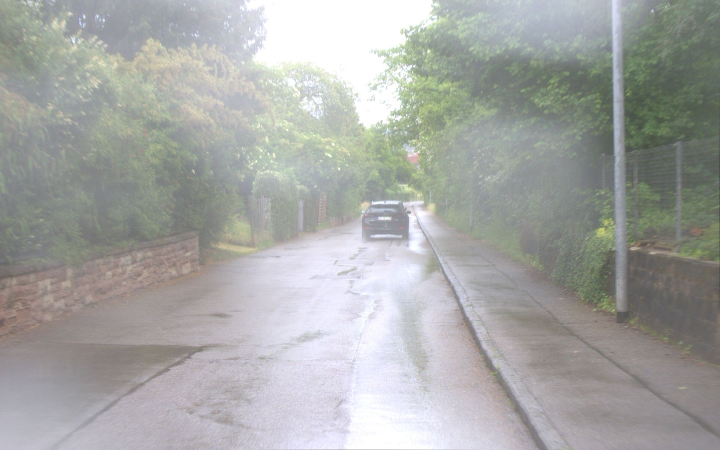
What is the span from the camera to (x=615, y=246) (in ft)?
53.1

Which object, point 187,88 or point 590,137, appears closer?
point 590,137

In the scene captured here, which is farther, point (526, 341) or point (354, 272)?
point (354, 272)

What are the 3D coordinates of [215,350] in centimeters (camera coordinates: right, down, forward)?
(-152, 138, 1376)

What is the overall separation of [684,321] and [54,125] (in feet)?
23.5

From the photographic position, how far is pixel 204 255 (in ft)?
83.0

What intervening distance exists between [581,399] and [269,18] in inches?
727

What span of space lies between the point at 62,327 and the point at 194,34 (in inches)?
439

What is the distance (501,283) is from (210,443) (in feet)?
45.5

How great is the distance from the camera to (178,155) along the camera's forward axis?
21.5 metres

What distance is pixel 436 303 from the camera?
19.6 m

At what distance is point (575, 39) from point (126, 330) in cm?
741

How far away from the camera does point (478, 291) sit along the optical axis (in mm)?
20116

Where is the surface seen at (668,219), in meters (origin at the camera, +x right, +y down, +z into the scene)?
(3.75, 0.00, 15.48)

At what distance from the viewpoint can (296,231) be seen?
152 ft

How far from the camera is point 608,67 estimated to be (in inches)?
679

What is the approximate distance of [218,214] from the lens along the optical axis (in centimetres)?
2742

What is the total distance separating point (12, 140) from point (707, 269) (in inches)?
281

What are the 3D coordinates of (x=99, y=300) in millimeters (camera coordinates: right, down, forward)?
(-3519, 1081, 17491)

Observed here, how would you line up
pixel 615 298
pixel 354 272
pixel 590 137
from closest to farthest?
pixel 615 298
pixel 590 137
pixel 354 272

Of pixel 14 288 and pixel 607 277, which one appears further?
pixel 607 277

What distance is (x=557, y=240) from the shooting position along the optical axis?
21.7 m

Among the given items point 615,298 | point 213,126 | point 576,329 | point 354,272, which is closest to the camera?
point 576,329
